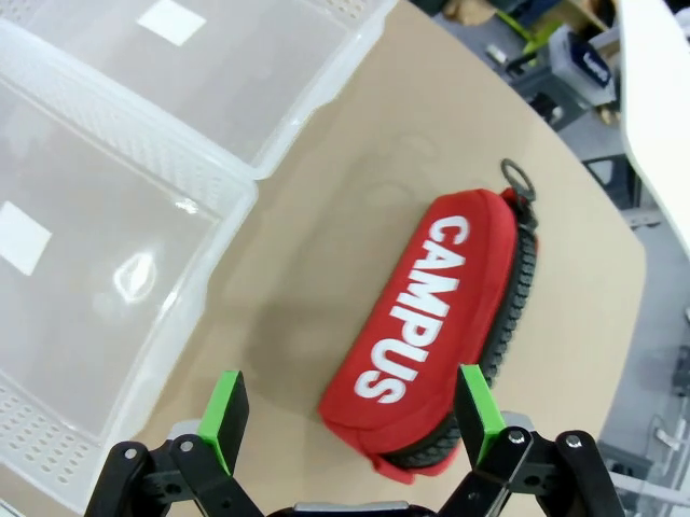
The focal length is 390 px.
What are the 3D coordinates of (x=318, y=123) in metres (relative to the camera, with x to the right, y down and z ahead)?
(-0.022, -0.111, 0.294)

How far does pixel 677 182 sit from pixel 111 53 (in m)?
0.895

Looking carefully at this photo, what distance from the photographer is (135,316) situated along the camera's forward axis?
0.234 meters

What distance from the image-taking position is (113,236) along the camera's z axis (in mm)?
232

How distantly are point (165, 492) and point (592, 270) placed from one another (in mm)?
470

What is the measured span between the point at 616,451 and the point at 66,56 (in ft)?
7.775

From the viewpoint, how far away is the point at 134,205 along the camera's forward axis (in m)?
0.238

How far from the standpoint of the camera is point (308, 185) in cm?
28.7

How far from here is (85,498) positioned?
0.152m

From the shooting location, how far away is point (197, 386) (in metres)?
0.246

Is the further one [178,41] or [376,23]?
[178,41]

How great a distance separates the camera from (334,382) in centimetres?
27.1

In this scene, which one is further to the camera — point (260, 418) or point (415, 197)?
point (415, 197)

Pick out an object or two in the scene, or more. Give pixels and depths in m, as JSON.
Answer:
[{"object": "red pouch", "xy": [441, 324], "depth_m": 0.254}]

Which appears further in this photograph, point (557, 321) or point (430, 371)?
point (557, 321)

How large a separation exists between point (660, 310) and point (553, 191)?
2649 millimetres

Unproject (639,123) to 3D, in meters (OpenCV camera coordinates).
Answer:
(0.514, -0.248, 0.514)

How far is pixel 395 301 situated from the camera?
280 millimetres
